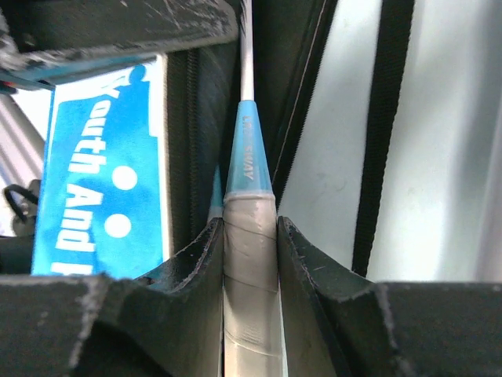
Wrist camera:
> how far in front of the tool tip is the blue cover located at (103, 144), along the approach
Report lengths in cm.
3.1 cm forward.
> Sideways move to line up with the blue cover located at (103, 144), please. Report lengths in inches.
Something like 2.9 in to the left.
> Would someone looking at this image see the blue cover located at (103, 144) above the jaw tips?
Yes.
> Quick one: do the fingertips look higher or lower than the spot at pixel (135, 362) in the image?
In the image, the fingertips appear higher than the spot at pixel (135, 362).
